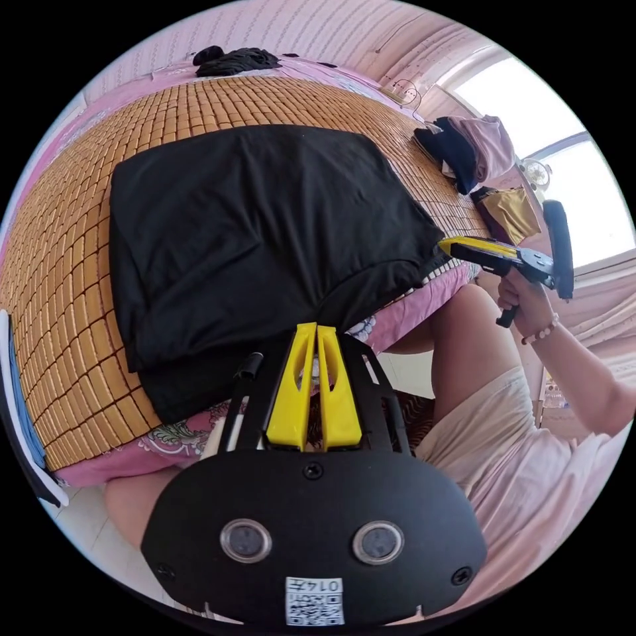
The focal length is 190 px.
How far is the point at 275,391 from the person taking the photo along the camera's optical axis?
7.6cm

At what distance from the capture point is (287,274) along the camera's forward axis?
165 mm

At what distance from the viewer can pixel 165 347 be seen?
119 mm

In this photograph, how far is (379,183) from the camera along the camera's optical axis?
0.23 meters

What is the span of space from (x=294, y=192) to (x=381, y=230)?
0.12m

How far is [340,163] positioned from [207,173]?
0.579ft

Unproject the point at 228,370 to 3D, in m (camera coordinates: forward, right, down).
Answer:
(0.140, -0.075, 0.037)

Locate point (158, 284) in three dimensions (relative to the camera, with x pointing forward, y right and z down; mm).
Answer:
(123, -139, -35)

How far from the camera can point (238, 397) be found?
0.07 metres

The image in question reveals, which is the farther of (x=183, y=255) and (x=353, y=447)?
(x=183, y=255)

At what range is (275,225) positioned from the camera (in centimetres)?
16.2

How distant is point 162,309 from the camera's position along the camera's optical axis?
0.12 meters

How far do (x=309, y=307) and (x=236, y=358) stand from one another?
0.08 meters

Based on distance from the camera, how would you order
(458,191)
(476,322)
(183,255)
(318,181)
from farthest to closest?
1. (458,191)
2. (476,322)
3. (318,181)
4. (183,255)

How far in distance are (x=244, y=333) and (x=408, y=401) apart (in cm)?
34.0

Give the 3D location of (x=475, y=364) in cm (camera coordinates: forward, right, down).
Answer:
(23.4, 24.9, 6.3)

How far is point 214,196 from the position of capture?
0.14m

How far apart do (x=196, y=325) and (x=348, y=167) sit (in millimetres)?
277

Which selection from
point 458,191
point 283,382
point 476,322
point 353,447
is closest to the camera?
point 353,447

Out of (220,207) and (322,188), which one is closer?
(220,207)

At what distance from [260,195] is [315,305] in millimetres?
128

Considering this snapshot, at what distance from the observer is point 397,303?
225 mm
